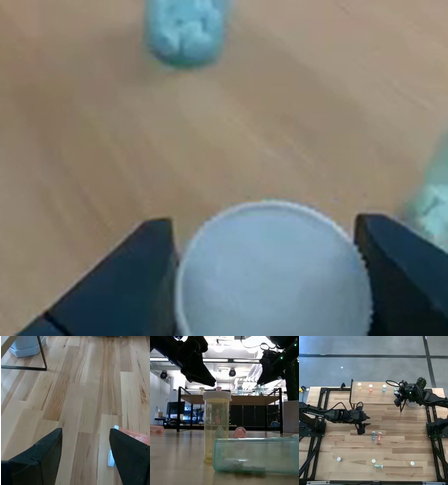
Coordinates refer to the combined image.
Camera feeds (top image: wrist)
[request] Can you tell if the small green white-capped bottle at pixel <271, 327> is closer to the camera than the surface at <37, 295>? True or false?
[reply] True.
[request] What depth would a depth sensor at the camera report for the surface at <164, 95> in centimeters?
[reply] About 20.3cm from the camera.
[request] Is the surface at <58, 85> at less than 9cm from the camera? True or false?
[reply] False.
[request] Assess if the surface at <387, 54> is at a larger distance from the camera than the surface at <74, 166>. True or false?
[reply] True.
[request] is the surface at <398, 19> closer than 40cm to the camera
True or false?
[reply] True.
